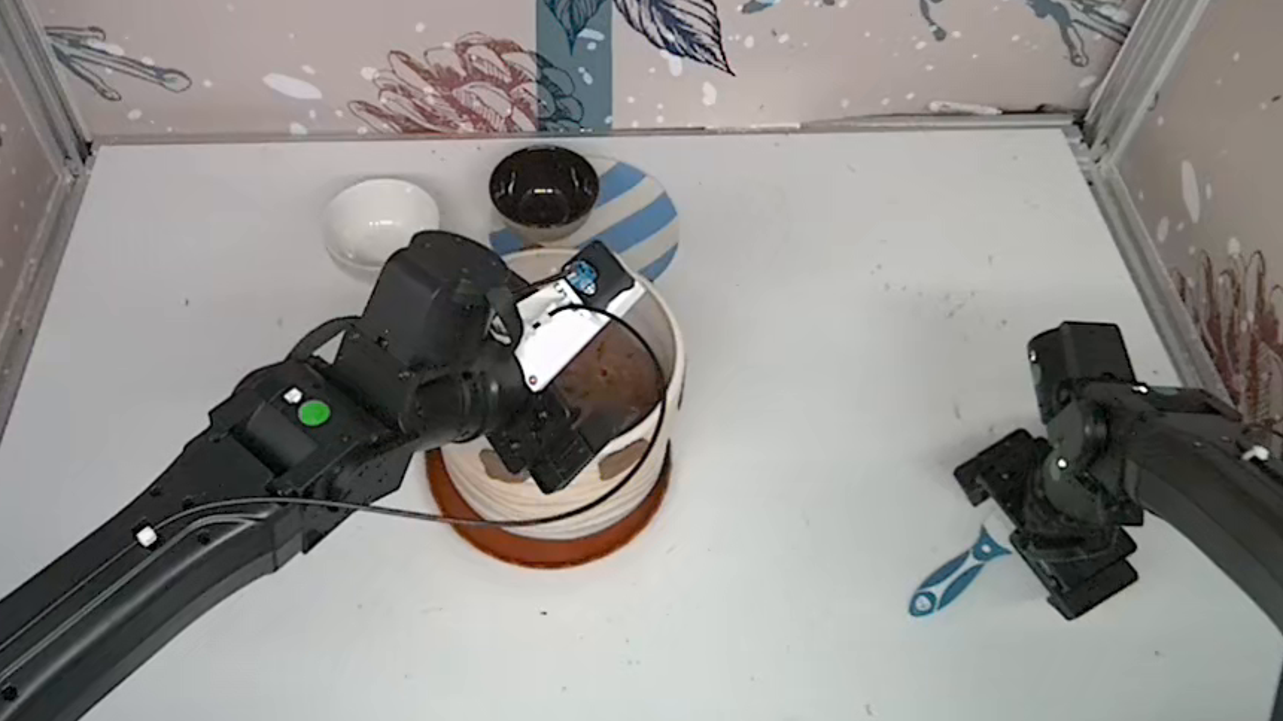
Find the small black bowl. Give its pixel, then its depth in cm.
(543, 188), 113.7 cm
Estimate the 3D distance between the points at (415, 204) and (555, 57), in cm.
25.0
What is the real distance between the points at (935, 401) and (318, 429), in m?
0.690
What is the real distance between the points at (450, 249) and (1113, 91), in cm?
95.2
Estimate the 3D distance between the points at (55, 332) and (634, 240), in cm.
59.5
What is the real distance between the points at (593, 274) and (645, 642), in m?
0.402
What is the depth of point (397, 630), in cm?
87.6
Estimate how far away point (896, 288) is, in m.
1.100
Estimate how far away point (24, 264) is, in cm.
118.7
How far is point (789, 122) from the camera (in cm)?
128.1
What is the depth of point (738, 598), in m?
0.890
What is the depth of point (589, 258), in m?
0.630
